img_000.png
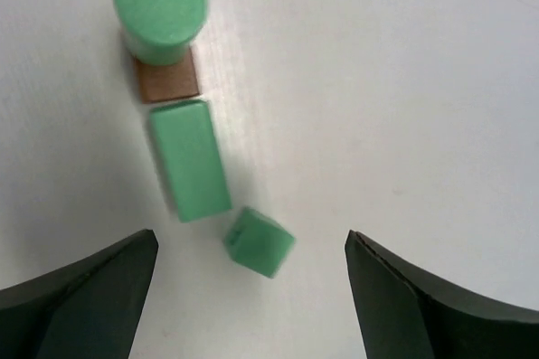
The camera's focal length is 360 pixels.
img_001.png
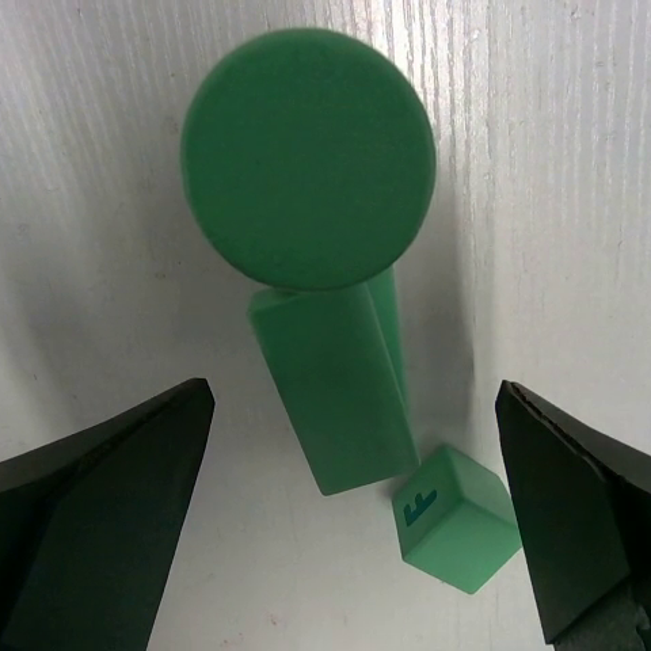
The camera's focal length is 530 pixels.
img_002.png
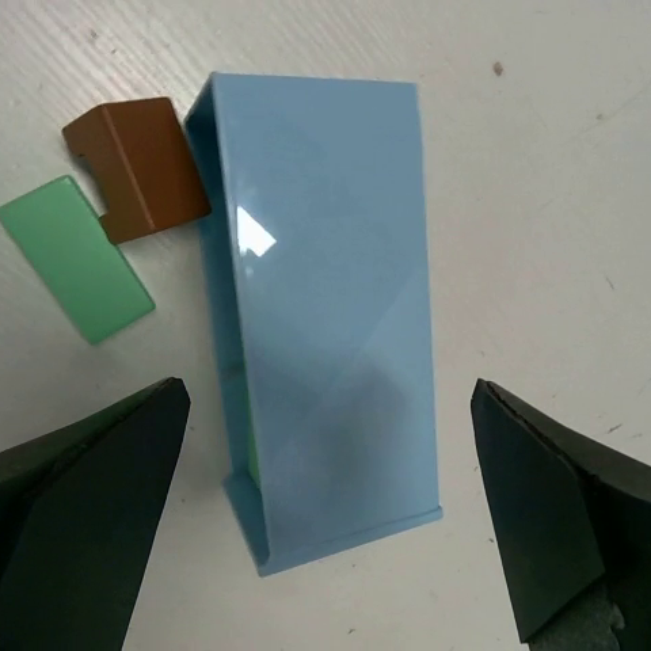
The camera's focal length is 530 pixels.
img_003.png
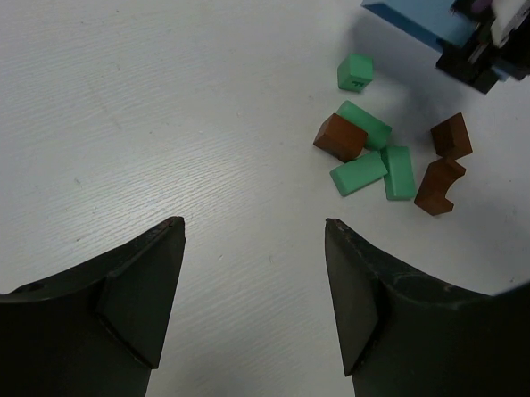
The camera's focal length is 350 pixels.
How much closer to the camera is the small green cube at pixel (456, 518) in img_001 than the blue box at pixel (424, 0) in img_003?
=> 17.5 cm
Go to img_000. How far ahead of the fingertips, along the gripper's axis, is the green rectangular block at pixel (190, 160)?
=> about 4.9 cm
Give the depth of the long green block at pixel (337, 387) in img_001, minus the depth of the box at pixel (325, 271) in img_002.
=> -4.0 cm
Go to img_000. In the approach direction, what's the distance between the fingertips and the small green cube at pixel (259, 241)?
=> about 2.9 cm
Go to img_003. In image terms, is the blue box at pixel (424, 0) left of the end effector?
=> no
